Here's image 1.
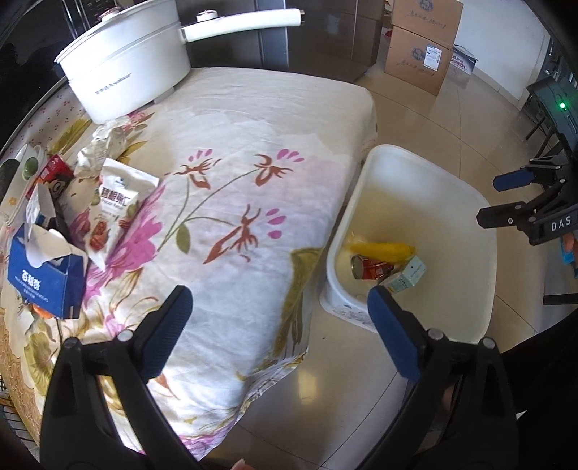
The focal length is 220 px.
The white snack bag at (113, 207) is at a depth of 0.17 meters.
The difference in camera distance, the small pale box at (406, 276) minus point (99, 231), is 0.16 meters.
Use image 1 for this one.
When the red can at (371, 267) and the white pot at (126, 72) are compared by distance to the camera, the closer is the white pot.
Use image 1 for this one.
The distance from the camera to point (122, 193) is 0.17 meters.
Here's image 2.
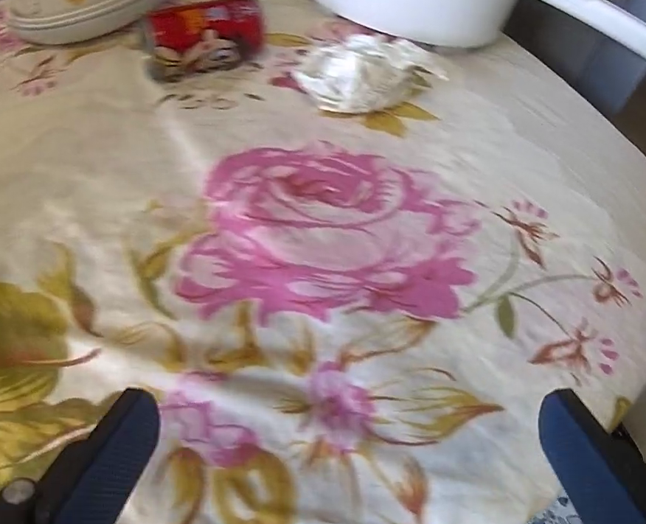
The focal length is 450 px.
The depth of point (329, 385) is 0.20 meters.
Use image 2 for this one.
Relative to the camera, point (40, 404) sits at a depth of 0.17 meters.
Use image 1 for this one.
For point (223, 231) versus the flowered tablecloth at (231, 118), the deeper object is the flowered tablecloth at (231, 118).
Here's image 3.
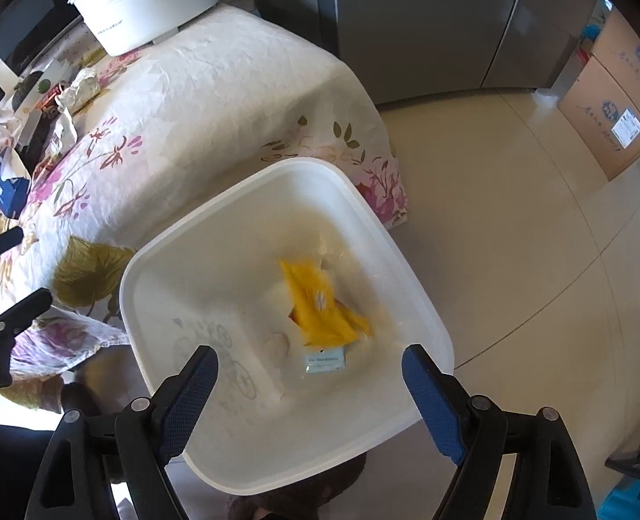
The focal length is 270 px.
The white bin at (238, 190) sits 0.21 meters from the camera.
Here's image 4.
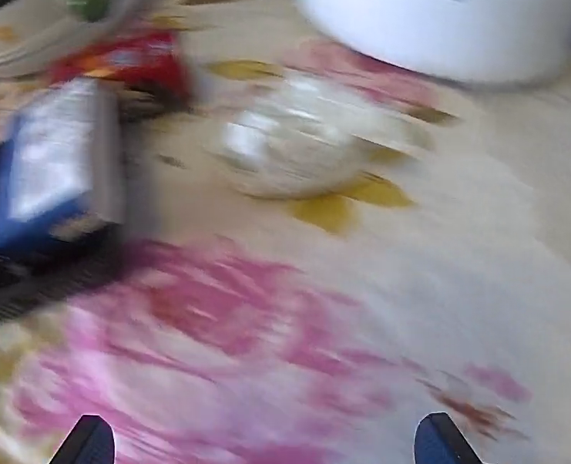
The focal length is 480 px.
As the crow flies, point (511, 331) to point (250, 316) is 0.12 meters.
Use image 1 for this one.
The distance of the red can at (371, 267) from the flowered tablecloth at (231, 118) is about 0.37 meters.
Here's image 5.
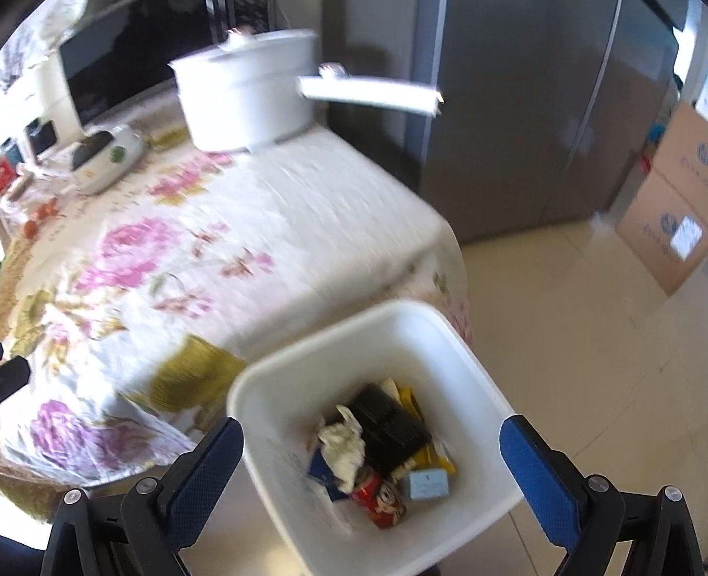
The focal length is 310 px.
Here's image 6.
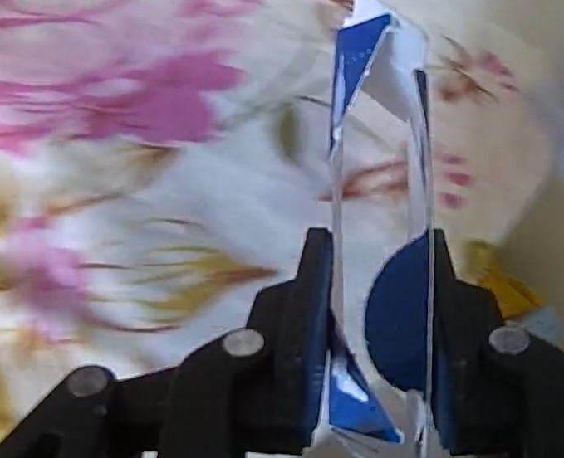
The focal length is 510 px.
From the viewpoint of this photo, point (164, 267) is 0.17 meters away.
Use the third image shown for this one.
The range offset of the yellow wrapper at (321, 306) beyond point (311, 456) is 0.20 meters.
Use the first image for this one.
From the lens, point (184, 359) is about 0.12 meters away.
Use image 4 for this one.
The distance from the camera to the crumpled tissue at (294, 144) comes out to 0.21 meters.
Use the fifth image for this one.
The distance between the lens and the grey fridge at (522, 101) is 0.41 meters.
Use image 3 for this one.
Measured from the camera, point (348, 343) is 0.34 meters away.
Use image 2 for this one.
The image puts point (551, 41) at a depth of 0.51 meters.
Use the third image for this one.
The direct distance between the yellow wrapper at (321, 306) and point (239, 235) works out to 0.15 meters.
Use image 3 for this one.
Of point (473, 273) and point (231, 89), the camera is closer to point (231, 89).
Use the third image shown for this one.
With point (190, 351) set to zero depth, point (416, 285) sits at -0.07 meters.
